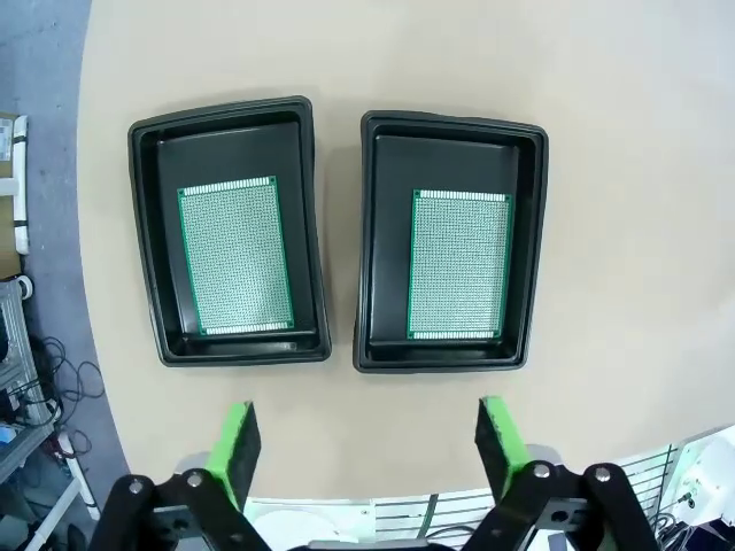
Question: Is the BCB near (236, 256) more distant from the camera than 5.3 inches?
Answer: yep

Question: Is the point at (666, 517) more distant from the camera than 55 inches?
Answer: nope

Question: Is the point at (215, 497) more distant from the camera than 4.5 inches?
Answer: nope

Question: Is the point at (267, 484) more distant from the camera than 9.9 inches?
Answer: yep

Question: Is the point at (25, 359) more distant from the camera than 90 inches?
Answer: nope

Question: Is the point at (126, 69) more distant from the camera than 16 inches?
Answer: nope

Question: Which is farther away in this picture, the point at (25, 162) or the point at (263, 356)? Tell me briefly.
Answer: It's the point at (25, 162).

